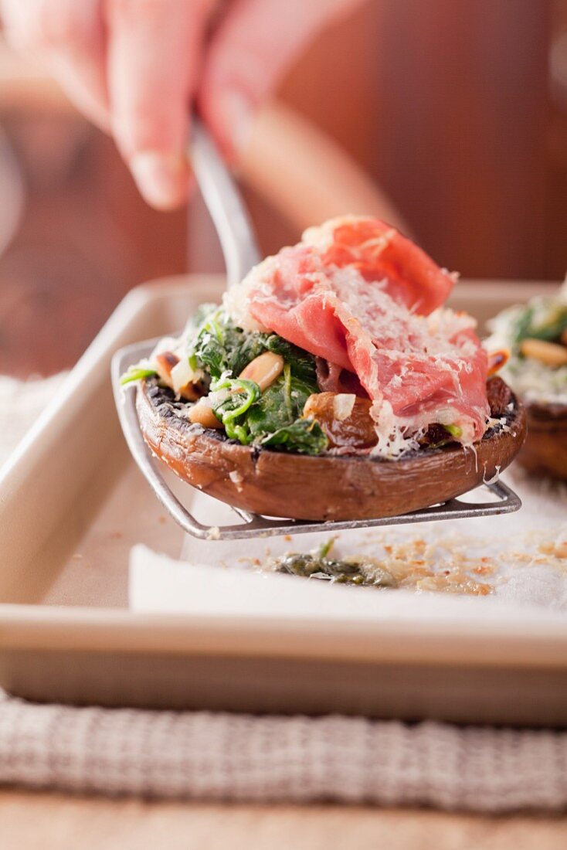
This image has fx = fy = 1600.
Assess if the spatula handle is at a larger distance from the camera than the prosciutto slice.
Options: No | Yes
Yes
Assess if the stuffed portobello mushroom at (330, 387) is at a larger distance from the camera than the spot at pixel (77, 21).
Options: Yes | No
No
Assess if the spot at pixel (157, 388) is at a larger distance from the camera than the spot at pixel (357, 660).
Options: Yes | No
Yes
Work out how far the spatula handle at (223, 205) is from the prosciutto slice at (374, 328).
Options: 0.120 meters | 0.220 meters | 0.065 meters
0.120 meters
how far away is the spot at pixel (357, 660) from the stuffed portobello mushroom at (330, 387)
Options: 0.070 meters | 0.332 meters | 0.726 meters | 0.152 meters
0.070 meters
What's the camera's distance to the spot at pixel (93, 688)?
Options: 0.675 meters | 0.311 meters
0.311 meters
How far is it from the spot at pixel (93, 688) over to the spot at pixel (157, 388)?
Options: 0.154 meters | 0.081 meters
0.081 meters
